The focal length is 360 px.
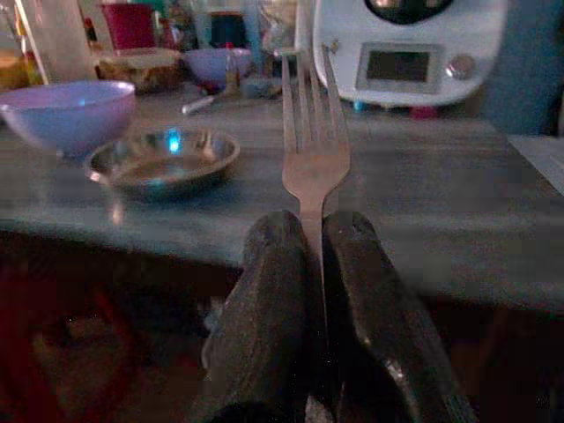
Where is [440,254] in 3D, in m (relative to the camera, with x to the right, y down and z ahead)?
(0.109, 0.032, 0.245)

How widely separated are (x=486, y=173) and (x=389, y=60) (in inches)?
10.46

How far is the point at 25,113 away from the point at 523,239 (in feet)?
1.484

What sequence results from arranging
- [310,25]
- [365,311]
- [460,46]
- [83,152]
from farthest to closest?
[310,25] → [460,46] → [83,152] → [365,311]

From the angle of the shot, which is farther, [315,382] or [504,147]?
[504,147]

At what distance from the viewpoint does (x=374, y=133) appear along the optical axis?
465 mm

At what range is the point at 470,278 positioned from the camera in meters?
0.225

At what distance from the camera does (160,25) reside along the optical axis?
30.35 inches

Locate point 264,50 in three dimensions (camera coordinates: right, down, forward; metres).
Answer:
(-0.035, -0.322, 0.733)

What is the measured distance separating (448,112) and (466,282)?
1.257 ft

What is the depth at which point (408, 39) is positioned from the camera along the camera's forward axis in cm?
53.2

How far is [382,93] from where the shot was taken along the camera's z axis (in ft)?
1.767

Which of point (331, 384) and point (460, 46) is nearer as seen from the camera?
point (331, 384)

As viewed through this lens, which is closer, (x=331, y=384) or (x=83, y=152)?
(x=331, y=384)

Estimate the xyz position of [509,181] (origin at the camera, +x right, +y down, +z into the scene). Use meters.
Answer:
(0.220, -0.025, 0.343)

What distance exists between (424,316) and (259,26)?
0.761 m

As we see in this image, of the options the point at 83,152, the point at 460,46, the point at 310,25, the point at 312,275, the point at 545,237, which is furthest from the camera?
the point at 310,25

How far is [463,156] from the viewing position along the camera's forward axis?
39.7 cm

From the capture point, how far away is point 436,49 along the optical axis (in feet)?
1.719

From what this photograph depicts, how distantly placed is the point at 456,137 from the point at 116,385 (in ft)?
3.253

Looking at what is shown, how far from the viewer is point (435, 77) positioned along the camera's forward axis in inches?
20.66

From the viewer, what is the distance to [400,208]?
11.73 inches

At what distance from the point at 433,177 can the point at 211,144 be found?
0.227m
